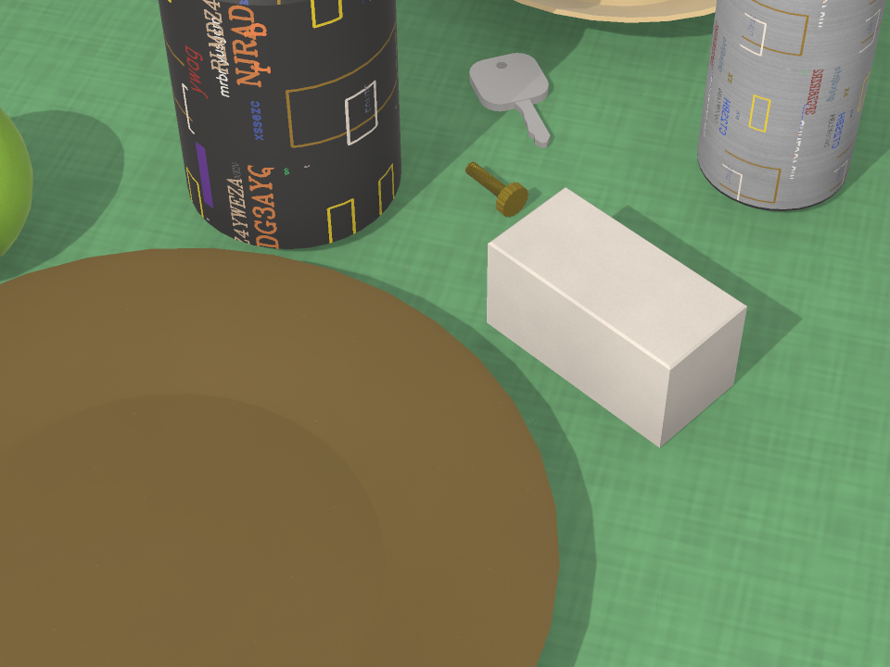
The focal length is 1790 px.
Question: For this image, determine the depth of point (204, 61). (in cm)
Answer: 54.8

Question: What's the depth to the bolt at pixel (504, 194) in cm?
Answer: 61.0

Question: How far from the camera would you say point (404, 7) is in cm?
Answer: 69.5

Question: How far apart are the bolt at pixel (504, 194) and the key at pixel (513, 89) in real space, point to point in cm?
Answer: 6.4

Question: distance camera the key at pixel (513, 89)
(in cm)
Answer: 65.7

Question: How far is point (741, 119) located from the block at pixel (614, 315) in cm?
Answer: 9.8

